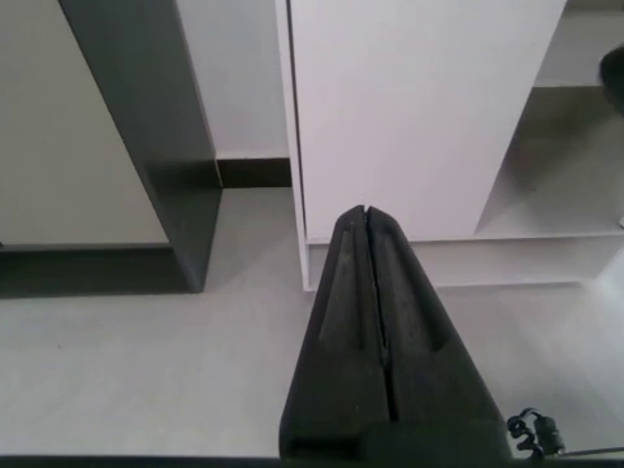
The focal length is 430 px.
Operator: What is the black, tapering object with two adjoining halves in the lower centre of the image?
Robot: It is a robotic or hand-held gripper with its fingers closed.
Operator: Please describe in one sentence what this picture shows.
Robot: The picture shows a closed black gripper pointing over a pale floor towards white and grey furniture, including a white unit with a partly open compartment on the right.
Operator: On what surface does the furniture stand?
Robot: A pale grey floor.
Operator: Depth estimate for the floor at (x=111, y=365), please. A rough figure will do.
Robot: The floor at (x=111, y=365) appears at a camera distance of 72 cm.
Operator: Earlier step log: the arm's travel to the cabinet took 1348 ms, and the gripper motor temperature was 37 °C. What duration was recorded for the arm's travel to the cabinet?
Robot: 1348 ms.
